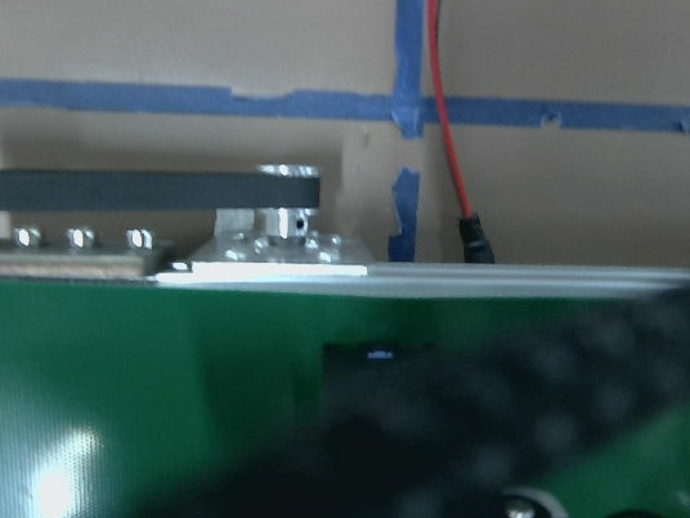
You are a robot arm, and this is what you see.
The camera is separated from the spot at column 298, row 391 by 15.6 centimeters.
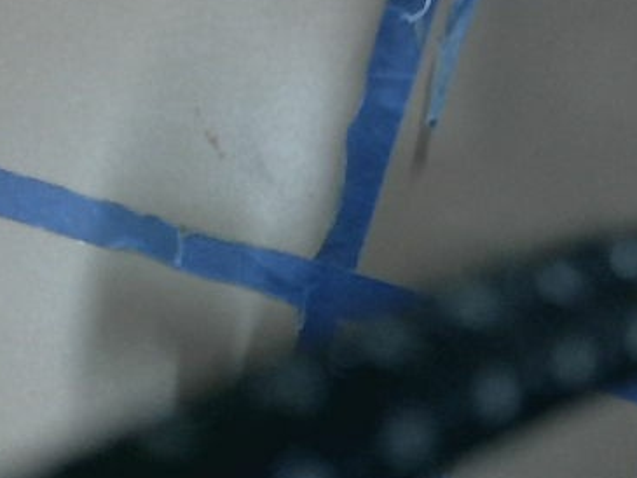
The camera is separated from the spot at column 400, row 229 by 16.9 centimeters.
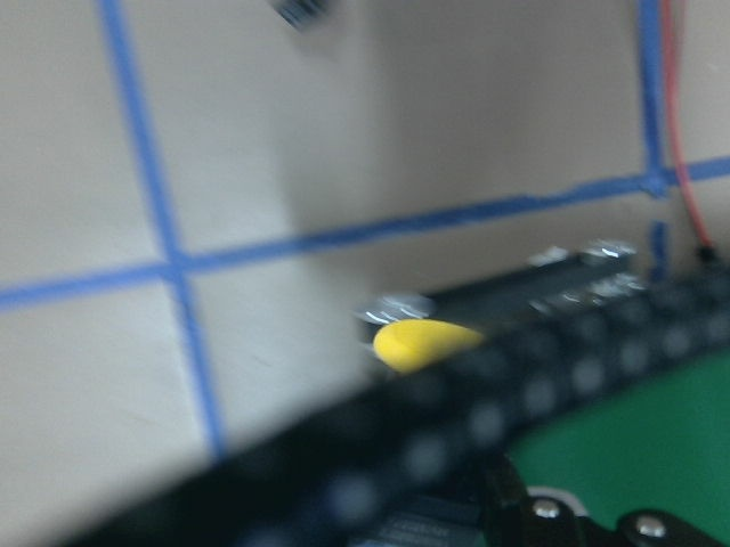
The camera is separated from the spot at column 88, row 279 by 26.1 centimeters.
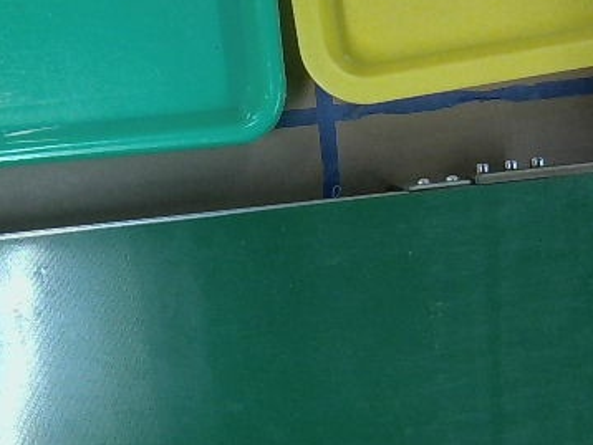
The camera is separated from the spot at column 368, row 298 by 40.4 centimeters.
